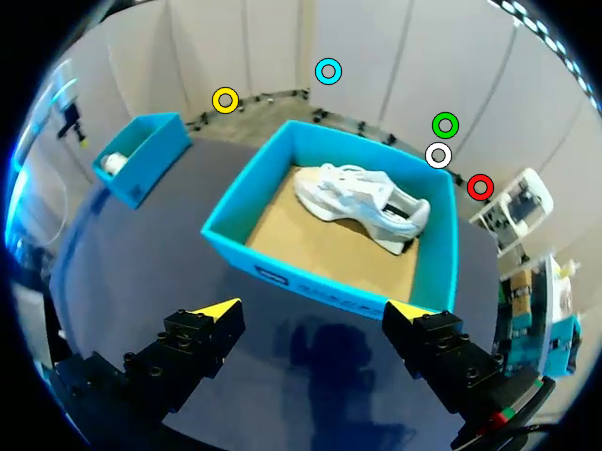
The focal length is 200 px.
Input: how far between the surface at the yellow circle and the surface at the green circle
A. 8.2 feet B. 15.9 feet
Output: A
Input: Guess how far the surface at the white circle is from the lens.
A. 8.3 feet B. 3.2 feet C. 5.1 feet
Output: C
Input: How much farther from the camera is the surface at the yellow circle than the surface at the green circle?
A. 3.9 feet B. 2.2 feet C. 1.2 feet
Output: B
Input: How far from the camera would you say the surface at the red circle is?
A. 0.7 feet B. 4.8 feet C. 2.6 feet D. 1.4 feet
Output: B
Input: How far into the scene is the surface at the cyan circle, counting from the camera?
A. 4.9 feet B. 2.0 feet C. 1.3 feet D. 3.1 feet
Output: A
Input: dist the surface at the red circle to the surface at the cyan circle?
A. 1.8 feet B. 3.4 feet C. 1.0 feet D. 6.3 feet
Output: D
